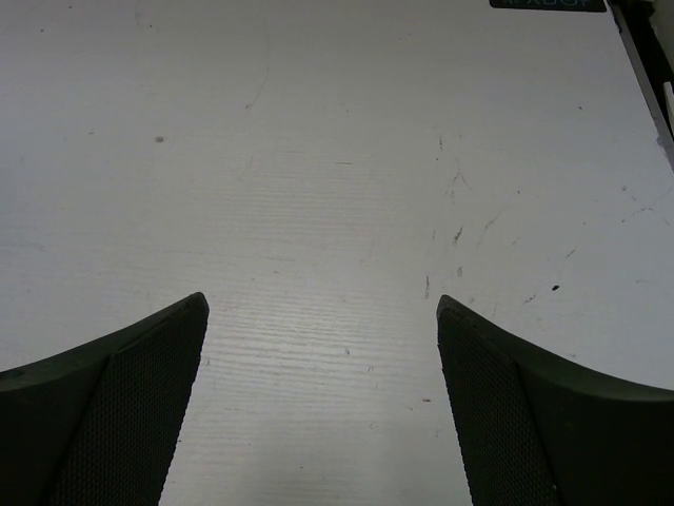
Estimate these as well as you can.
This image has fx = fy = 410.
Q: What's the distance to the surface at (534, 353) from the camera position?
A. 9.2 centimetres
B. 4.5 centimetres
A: A. 9.2 centimetres
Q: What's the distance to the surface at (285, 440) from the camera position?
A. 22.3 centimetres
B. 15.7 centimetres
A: A. 22.3 centimetres
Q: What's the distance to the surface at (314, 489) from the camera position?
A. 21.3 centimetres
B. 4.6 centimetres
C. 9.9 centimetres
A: A. 21.3 centimetres
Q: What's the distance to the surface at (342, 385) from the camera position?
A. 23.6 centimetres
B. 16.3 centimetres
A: A. 23.6 centimetres
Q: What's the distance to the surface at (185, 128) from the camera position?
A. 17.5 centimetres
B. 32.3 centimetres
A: B. 32.3 centimetres
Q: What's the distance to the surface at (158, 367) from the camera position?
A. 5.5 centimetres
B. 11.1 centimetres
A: B. 11.1 centimetres
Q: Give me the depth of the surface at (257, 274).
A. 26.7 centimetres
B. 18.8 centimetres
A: A. 26.7 centimetres
